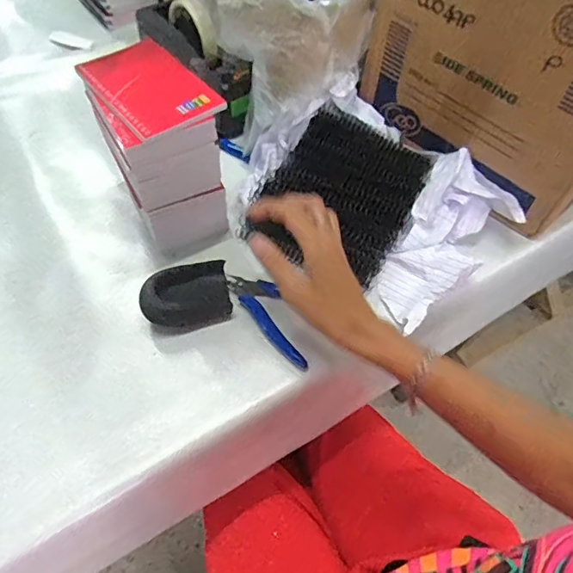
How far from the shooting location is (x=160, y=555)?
1.035 meters

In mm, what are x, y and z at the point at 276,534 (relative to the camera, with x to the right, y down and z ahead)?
(-11, 274, 538)

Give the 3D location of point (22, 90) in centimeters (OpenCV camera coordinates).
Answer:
(-36.5, -27.1, 67.4)

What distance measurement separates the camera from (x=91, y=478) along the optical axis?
391mm

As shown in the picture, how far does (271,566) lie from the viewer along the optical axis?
516 mm

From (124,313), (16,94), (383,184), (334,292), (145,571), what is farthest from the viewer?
(145,571)

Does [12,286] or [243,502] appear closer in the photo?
[12,286]

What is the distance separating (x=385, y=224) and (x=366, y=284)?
8.0 centimetres

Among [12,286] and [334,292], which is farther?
[12,286]

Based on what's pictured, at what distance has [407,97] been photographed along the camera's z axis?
564 millimetres

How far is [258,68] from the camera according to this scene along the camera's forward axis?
53.1cm

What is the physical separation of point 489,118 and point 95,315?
17.55 inches

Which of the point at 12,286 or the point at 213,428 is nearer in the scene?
the point at 213,428

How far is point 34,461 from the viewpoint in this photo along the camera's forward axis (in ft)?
1.297

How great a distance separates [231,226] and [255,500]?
1.060 ft

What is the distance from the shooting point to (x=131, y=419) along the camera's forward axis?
1.372 feet

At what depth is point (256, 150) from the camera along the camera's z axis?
0.577 meters

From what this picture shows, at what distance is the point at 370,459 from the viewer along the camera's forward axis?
0.626 metres

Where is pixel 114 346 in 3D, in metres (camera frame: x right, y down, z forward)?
(-0.163, 0.057, 0.461)

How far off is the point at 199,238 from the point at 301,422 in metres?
0.219

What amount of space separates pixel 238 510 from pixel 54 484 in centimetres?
25.1

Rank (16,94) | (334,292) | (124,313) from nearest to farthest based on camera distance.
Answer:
(334,292)
(124,313)
(16,94)

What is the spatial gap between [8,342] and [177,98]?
11.01 inches
